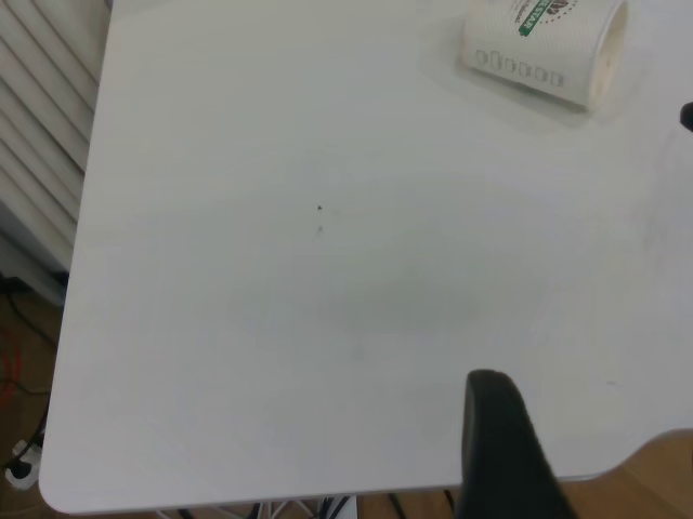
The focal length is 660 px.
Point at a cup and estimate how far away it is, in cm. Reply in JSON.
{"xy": [547, 42], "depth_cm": 52.4}
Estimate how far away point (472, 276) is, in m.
0.514
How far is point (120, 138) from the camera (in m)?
0.618
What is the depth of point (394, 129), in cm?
58.4
